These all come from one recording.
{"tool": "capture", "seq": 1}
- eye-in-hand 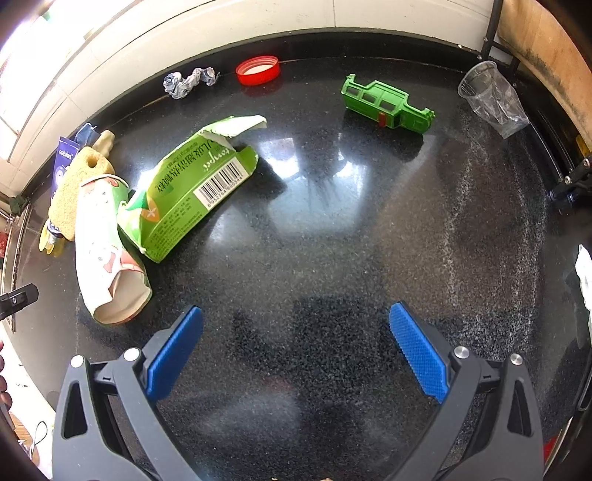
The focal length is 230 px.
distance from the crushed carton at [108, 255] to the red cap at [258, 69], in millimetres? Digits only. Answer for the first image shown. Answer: 247
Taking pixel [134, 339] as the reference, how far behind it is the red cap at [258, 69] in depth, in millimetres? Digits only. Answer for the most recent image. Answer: 75
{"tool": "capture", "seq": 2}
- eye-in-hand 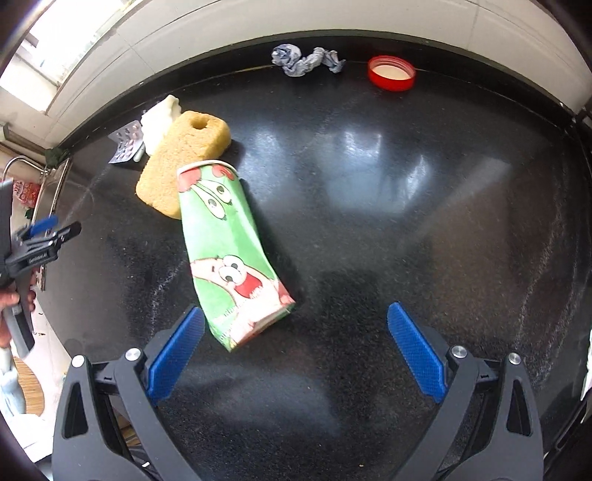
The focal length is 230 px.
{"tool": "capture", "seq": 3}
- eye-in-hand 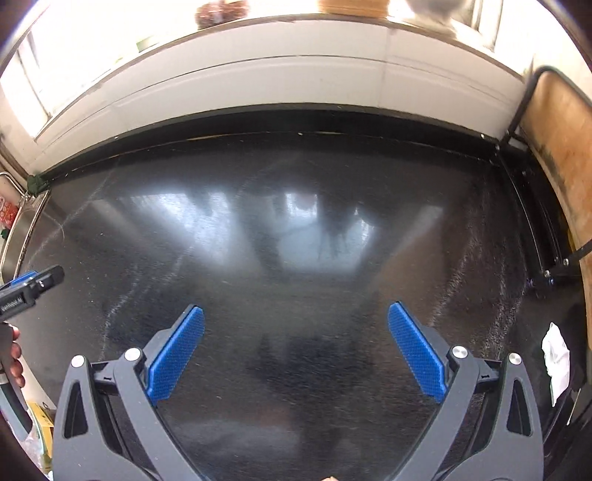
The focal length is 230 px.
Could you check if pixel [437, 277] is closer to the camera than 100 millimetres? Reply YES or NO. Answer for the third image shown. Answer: NO
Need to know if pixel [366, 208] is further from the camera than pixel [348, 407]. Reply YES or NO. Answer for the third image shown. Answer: YES
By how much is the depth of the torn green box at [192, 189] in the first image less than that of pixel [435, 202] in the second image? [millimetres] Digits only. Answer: 33
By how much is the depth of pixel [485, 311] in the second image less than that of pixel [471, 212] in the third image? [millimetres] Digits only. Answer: 79
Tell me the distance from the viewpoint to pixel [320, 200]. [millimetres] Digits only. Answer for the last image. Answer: 242
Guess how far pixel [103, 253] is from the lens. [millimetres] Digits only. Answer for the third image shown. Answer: 231
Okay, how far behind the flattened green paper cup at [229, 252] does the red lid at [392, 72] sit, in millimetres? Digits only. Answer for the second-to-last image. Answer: 39
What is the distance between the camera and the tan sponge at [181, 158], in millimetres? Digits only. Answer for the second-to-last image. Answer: 196
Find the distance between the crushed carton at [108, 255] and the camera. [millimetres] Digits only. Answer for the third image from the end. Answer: 112
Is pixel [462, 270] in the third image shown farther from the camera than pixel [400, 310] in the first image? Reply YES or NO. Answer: YES
